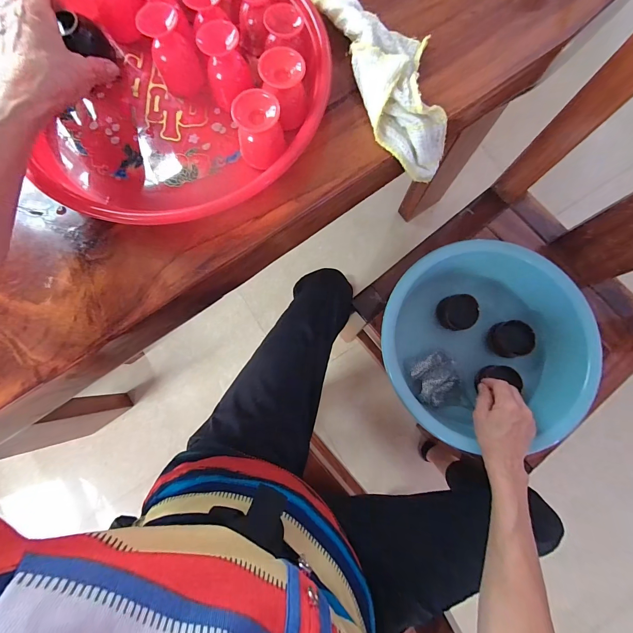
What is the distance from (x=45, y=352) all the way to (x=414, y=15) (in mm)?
513

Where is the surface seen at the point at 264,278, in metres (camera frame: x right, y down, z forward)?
(-0.173, -0.125, 1.034)

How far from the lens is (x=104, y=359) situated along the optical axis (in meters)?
0.31

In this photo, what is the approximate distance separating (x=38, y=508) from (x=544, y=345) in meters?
1.46

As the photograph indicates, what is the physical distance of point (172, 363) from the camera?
996 mm

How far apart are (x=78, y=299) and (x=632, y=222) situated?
0.74 m

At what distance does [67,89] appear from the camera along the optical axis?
0.26 meters

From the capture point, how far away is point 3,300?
0.29m

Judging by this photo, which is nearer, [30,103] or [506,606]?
[30,103]

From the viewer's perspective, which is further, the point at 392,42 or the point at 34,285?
the point at 392,42

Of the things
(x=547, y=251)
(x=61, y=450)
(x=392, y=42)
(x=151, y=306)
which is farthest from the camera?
(x=61, y=450)

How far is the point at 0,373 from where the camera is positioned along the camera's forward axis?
0.919 ft

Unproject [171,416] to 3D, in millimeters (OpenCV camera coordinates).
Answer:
(-449, 310, 973)

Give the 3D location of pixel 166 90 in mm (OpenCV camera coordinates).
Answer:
(-157, -237, 328)

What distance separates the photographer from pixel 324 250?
1.05m

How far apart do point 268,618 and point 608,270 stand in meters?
0.72

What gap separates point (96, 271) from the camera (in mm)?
297

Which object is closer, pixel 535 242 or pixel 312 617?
pixel 312 617

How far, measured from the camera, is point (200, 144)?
0.32m

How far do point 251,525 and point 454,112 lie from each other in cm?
45.8

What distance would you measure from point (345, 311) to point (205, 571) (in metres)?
0.43

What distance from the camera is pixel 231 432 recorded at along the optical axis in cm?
44.1

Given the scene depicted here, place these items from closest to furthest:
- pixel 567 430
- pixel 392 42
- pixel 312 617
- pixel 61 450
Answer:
1. pixel 312 617
2. pixel 392 42
3. pixel 567 430
4. pixel 61 450
